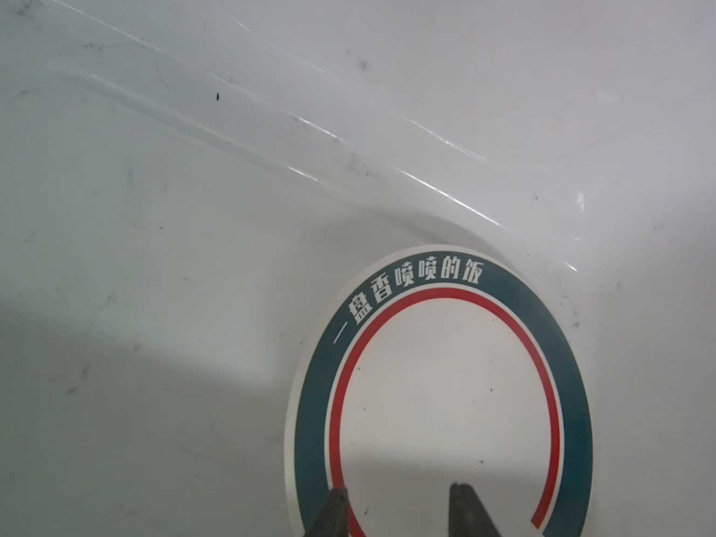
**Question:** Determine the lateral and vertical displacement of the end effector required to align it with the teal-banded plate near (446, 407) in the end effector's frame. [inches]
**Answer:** Shift 1.0 in to the right and 1.9 in down.

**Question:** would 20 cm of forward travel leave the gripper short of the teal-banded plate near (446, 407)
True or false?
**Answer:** False.

